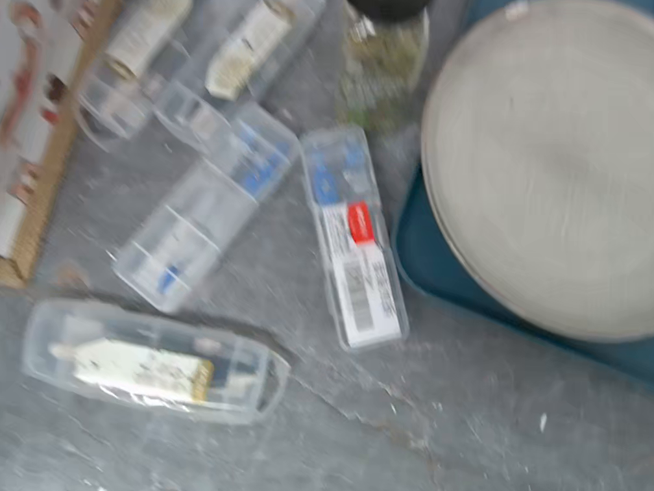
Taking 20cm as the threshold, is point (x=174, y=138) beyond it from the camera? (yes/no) yes
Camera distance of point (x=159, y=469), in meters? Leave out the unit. 0.238
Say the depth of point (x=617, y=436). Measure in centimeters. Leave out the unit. 24.5
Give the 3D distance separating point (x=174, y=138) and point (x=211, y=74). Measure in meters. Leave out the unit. 0.044
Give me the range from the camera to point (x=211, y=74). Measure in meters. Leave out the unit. 0.282
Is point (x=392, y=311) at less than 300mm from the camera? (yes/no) yes
